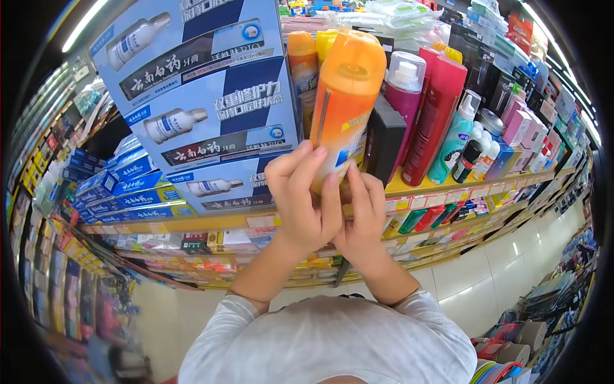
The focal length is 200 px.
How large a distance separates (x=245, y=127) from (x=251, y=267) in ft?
0.775

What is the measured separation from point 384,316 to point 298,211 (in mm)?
236

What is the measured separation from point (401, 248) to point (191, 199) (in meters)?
0.783

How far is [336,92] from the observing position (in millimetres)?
135

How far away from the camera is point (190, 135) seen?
0.727ft

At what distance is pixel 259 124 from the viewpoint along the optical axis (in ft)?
0.746

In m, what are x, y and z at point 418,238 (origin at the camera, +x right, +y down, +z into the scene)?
(0.400, 0.145, 0.595)

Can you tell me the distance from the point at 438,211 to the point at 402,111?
387 millimetres

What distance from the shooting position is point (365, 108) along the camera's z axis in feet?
0.494

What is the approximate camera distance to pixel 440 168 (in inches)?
13.26

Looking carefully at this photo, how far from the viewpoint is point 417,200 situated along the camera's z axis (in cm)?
36.9

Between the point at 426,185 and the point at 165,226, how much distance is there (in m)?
0.617

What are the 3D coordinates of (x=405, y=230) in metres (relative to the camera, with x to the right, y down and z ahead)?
(0.329, 0.111, 0.576)

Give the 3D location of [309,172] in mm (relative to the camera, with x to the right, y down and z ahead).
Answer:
(4, -21, 170)

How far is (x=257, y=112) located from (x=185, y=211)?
0.920 feet

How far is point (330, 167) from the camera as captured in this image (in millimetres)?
205

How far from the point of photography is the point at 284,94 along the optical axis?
19.7 centimetres

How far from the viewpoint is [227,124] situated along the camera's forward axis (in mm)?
220
